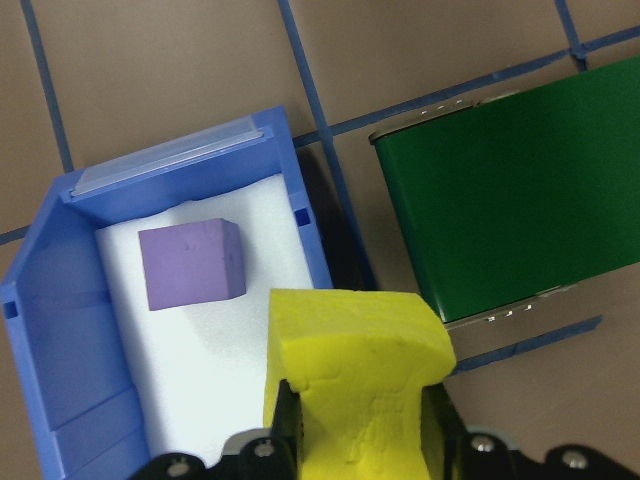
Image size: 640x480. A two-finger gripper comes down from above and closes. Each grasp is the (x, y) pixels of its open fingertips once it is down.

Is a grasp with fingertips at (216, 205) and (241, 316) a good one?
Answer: Yes

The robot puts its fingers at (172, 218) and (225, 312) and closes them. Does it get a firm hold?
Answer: Yes

